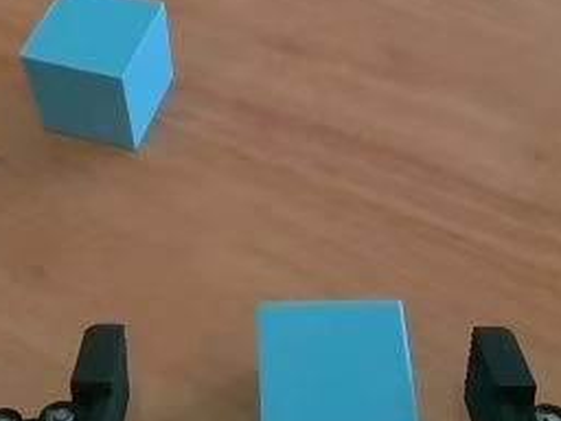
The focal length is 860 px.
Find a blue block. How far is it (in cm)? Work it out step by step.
Pixel: (336, 395)
Opposite edges: (260, 399), (418, 396)
Size in the image = sqrt((418 - 260)**2 + (399 - 396)**2) = 158 px
True size ~ 2.9 cm
Distance = focal length * true size / size in the image = 860 * 2.9 / 158 = 15.8 cm
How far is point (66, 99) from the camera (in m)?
0.234
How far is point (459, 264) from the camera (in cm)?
21.6
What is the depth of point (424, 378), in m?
0.197
